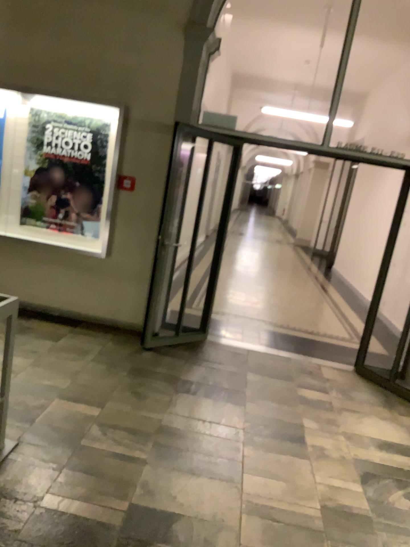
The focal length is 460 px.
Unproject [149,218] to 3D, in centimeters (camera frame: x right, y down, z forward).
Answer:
(-55, -50, 461)

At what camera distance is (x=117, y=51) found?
14.3 ft

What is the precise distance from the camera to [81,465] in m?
2.56

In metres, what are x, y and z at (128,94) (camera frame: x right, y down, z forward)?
(-0.73, -1.66, 4.41)

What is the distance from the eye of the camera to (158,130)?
4.44m

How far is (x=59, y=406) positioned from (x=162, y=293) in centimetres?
153

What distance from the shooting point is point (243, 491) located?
2.61 m

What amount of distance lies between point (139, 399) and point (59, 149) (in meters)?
2.61

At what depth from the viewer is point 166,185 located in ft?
14.4

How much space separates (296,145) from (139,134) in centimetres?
154

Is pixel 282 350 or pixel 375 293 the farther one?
pixel 282 350

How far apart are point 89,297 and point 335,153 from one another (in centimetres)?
290

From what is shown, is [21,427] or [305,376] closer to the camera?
[21,427]

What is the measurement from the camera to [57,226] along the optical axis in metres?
4.68

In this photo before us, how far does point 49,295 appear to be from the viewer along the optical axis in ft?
15.9

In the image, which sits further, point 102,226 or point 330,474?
point 102,226

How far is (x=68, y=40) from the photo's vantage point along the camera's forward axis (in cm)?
439

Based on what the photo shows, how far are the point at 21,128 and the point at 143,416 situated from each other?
3.09m

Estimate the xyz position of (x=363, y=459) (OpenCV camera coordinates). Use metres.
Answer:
(1.09, 1.32, 3.15)

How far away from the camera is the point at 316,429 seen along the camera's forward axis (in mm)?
3432

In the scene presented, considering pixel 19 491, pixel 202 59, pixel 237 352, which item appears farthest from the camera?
pixel 237 352

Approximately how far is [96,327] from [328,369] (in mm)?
2416

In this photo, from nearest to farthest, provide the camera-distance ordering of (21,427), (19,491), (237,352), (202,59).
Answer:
(19,491) < (21,427) < (202,59) < (237,352)
